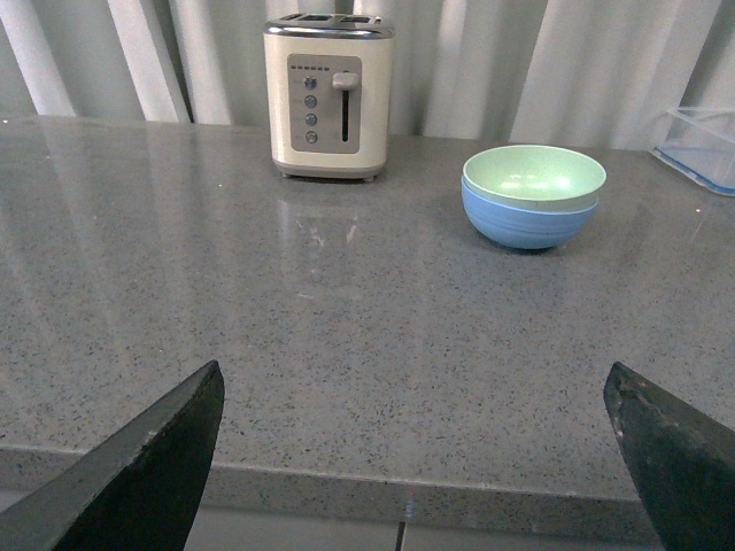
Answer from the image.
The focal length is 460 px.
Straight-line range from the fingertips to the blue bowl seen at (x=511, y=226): 35.2 cm.
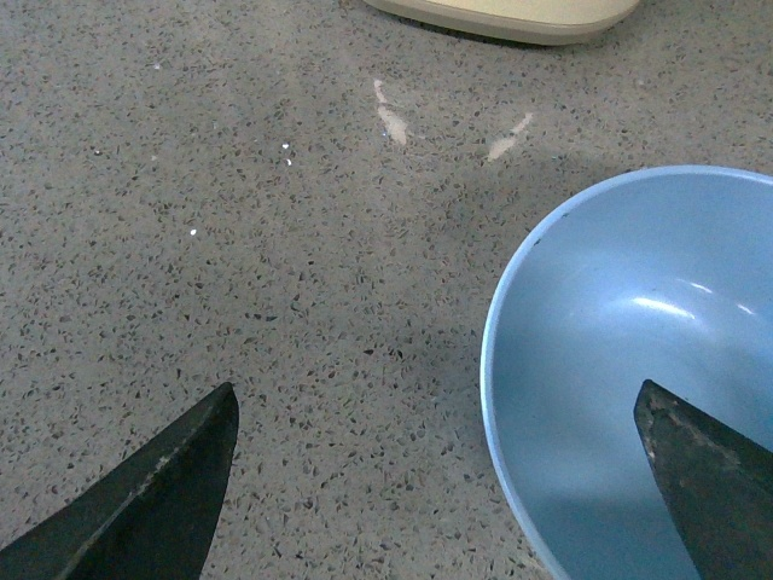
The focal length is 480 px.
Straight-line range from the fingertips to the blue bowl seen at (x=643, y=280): 11.3 cm.
